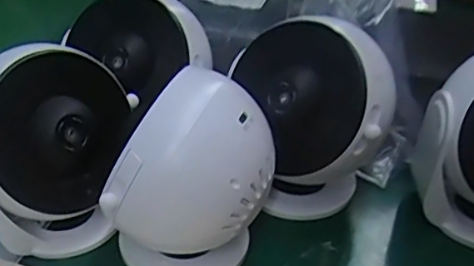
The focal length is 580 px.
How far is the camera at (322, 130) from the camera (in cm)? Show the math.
Endpoints: (312, 16), (312, 219)
True size ~ 13.6 cm
Size in pixels = 219 - 16 = 203 px
Distance from the camera = focal length * true size / size in pixels = 580 * 13.6 / 203 = 38.9 cm
